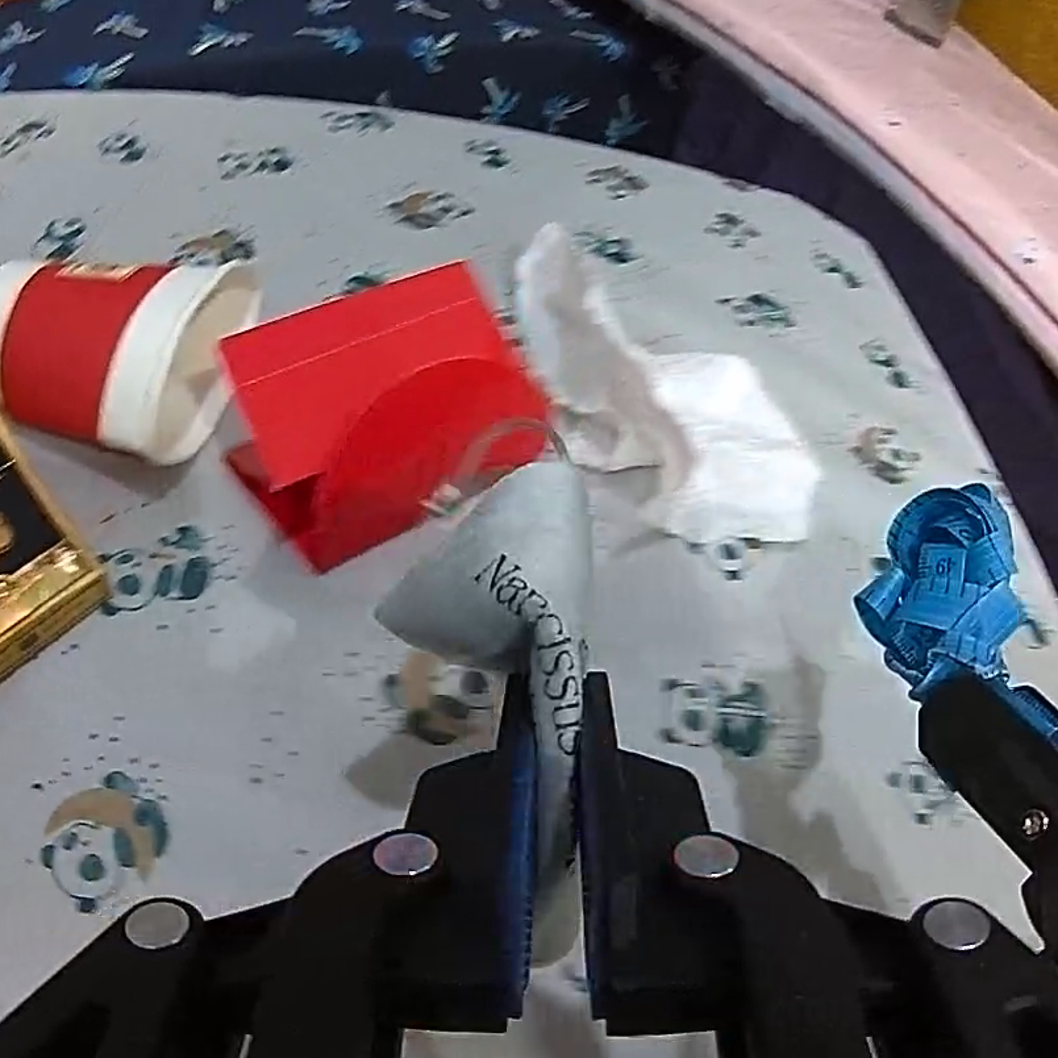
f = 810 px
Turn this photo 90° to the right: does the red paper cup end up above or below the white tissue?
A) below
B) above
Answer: B)
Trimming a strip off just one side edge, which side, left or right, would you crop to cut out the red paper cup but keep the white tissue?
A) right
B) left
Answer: B)
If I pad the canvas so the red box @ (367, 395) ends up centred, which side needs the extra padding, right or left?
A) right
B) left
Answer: B)
